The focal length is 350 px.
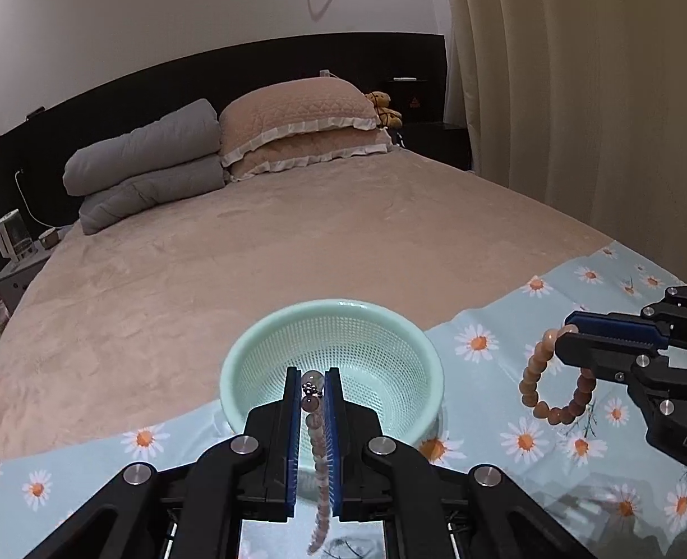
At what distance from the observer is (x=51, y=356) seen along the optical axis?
461 mm

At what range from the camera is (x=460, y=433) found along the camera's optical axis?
0.320 m

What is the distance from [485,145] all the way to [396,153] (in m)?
0.539

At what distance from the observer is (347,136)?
130.4cm

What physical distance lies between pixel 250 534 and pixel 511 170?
1648 millimetres

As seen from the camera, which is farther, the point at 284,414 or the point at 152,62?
the point at 152,62

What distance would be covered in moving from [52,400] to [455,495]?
579 millimetres

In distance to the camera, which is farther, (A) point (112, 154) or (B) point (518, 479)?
(A) point (112, 154)

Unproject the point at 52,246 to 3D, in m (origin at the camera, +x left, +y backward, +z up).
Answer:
(1.253, -1.107, 0.163)

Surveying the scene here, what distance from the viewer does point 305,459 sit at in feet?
0.754

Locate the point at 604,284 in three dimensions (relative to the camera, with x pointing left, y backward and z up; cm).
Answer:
(-45.1, -46.8, -0.3)

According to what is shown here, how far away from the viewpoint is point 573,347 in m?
0.137

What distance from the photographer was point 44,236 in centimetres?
107.5

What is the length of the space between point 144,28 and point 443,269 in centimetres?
166.5

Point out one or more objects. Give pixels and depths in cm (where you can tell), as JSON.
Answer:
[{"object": "mint green mesh basket", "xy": [409, 333]}, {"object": "thin pale bead necklace", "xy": [321, 466]}, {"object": "tan bedspread", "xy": [254, 241], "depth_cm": 74.0}, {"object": "orange-brown bead bracelet", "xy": [554, 382]}, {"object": "curtain", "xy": [591, 67]}, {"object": "daisy cloth", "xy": [47, 488], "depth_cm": 24.2}]

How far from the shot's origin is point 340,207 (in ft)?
2.815

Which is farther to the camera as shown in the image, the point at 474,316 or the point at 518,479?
the point at 474,316

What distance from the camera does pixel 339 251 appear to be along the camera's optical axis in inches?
26.10
